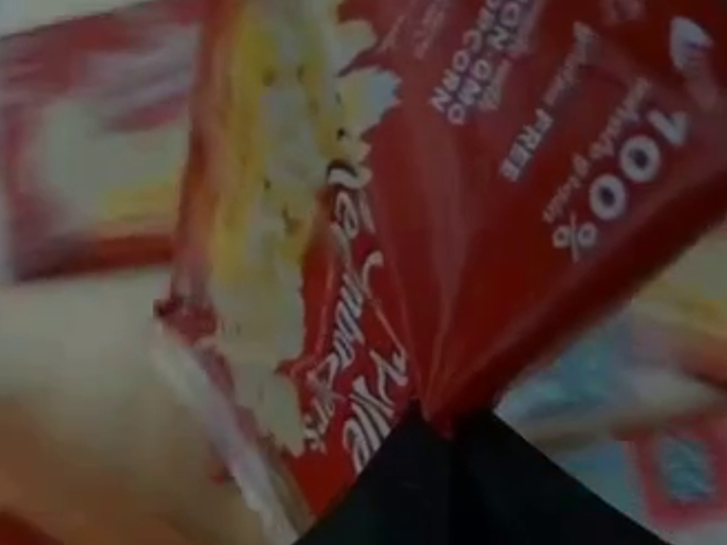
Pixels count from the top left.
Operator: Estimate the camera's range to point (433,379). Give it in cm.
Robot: 9.9
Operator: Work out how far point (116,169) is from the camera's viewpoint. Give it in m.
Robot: 0.302
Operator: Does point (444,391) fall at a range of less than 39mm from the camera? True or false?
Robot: False
